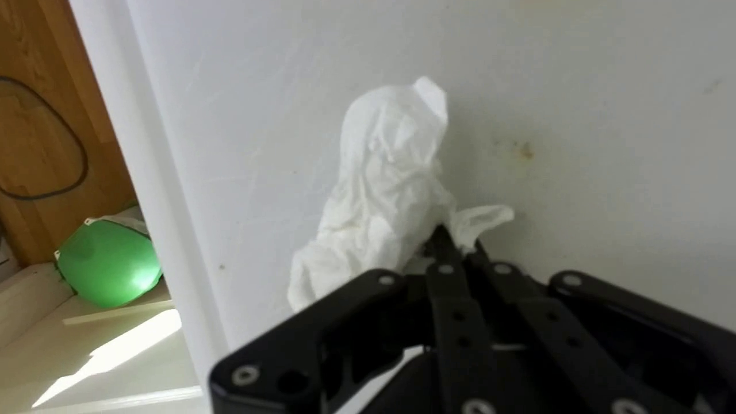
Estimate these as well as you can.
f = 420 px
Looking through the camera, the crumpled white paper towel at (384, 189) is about 14.9cm away.
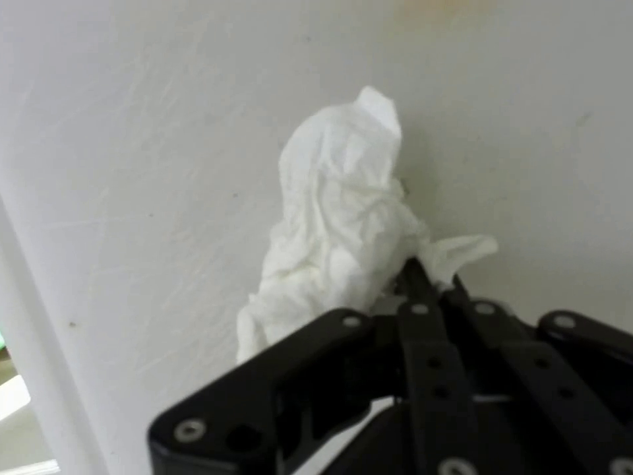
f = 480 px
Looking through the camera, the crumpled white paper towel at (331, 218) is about 15.0cm away.
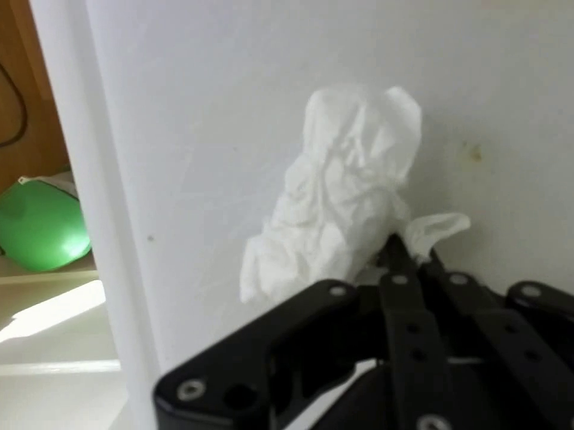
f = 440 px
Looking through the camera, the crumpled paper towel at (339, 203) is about 14.7cm away.
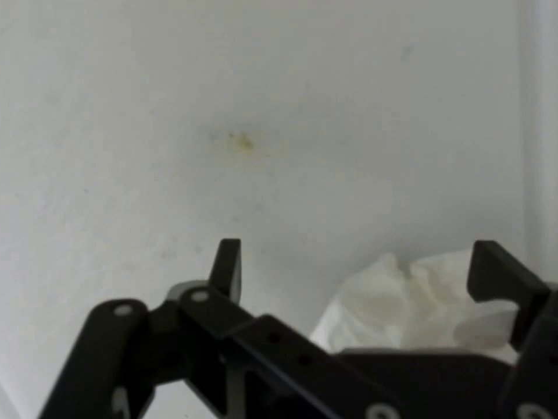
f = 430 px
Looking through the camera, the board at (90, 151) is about 16.0cm away.
